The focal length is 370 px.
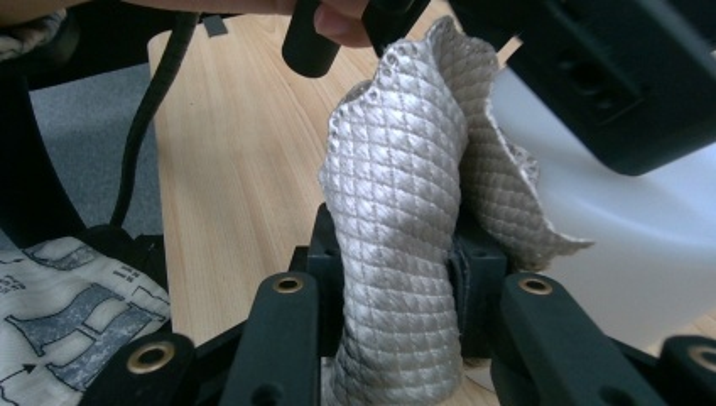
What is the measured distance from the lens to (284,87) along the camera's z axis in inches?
12.94

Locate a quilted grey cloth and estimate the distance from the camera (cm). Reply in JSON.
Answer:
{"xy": [406, 210], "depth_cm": 7.2}

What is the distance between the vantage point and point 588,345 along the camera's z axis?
2.18 inches

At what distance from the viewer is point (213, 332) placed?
0.622 feet

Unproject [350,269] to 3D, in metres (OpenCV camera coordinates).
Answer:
(-0.001, 0.013, 0.075)

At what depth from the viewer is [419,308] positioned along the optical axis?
74mm

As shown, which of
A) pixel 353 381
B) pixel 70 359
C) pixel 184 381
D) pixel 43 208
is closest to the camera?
pixel 184 381

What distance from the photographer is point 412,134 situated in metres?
0.07

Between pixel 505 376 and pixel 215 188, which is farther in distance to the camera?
pixel 215 188

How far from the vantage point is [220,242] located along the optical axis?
22.5 cm

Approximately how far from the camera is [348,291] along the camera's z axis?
7.6cm

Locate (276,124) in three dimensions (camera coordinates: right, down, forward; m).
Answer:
(-0.065, -0.064, 0.296)

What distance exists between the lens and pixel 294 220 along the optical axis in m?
0.23

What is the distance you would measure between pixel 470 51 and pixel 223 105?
281 millimetres

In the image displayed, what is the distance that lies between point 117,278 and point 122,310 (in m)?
0.03

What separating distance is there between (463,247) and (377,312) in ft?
0.08

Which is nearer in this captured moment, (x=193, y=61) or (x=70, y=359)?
(x=70, y=359)

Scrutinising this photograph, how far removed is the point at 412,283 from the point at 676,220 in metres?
0.06
